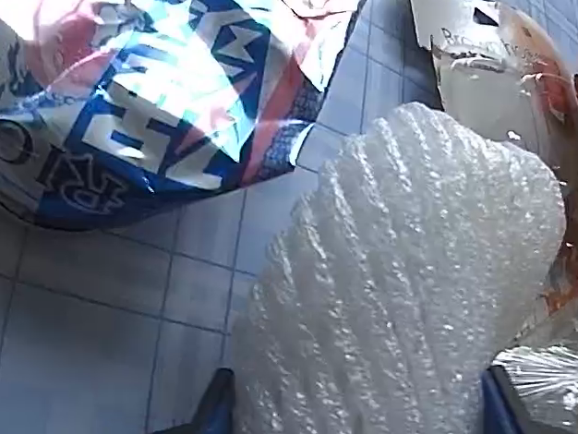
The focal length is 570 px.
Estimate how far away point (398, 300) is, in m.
0.103
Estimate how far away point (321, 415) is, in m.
0.095
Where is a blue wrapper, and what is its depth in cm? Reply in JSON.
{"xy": [141, 41], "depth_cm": 9.2}
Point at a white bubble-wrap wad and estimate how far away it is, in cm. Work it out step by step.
Location: (414, 261)
Endpoints: (241, 317), (479, 392)
Size in pixels = sqrt((479 - 241)**2 + (392 - 317)**2) = 250 px
Real size ~ 4.7 cm
Distance = focal length * real size / size in pixels = 570 * 4.7 / 250 = 10.7 cm
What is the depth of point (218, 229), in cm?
13.2
